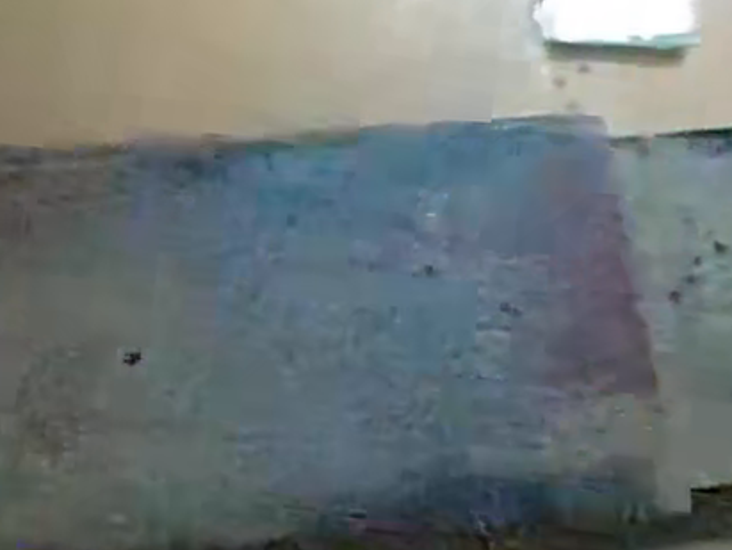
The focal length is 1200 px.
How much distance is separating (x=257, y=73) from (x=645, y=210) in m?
0.228

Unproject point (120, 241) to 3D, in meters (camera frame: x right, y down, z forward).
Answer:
(-0.110, -0.014, 0.533)

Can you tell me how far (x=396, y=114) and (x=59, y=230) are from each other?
0.725ft

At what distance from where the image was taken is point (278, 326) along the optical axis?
21.28 inches

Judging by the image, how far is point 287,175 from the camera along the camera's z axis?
0.551 m

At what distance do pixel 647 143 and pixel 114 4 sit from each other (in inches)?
11.79

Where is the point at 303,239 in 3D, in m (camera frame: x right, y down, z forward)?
(-0.028, -0.016, 0.548)

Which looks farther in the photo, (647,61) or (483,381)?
(647,61)

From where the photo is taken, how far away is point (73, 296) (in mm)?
531

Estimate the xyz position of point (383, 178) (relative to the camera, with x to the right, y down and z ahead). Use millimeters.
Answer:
(8, -44, 560)

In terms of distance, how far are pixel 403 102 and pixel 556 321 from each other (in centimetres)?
17.4

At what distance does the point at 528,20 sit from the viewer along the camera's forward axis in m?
0.650

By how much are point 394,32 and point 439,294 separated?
18.3 centimetres

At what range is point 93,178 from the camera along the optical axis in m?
0.533

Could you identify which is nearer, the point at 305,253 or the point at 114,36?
the point at 305,253

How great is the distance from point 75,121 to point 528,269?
0.283 m

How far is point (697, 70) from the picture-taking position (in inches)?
25.49

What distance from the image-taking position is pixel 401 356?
546mm

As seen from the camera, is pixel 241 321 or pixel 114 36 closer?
pixel 241 321

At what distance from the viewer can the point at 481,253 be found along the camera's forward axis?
555 millimetres

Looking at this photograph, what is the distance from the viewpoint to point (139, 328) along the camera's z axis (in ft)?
1.747
